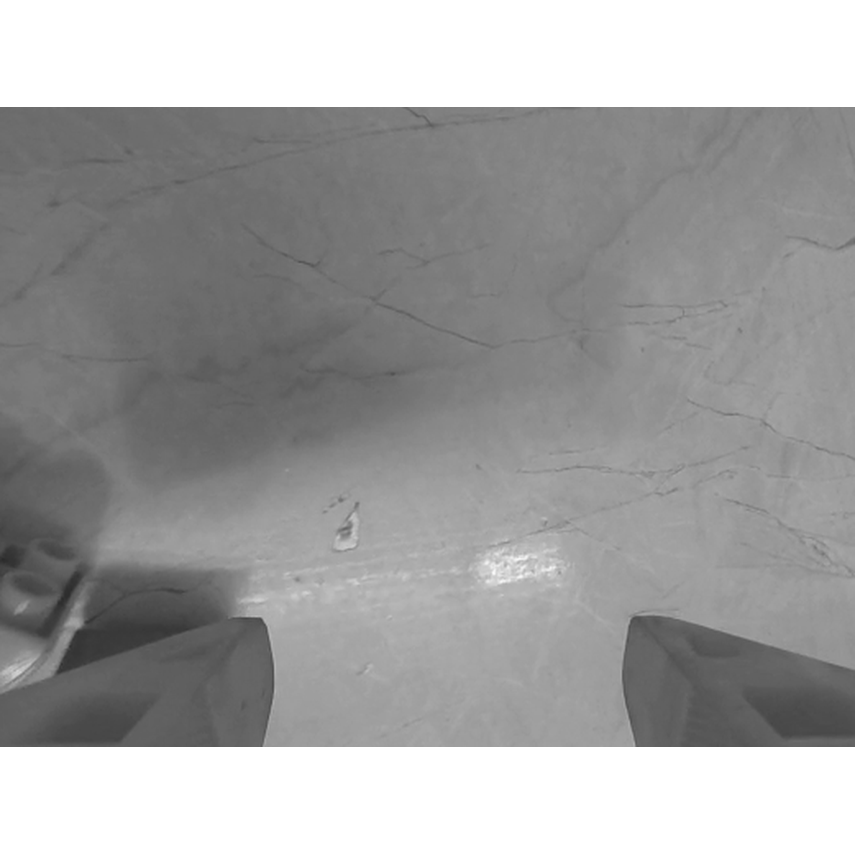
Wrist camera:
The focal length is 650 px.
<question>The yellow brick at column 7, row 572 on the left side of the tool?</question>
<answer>yes</answer>
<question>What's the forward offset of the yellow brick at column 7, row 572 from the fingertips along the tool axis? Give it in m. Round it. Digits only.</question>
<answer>0.02</answer>
